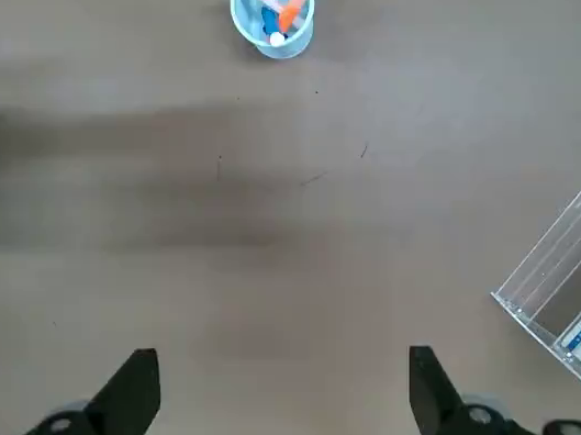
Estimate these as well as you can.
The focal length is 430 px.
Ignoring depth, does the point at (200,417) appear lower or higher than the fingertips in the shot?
Lower
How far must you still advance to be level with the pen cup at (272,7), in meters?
0.344 m
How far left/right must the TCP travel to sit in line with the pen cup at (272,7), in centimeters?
Left by 3.5 cm
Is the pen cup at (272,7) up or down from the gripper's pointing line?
Up
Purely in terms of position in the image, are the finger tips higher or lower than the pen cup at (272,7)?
Lower
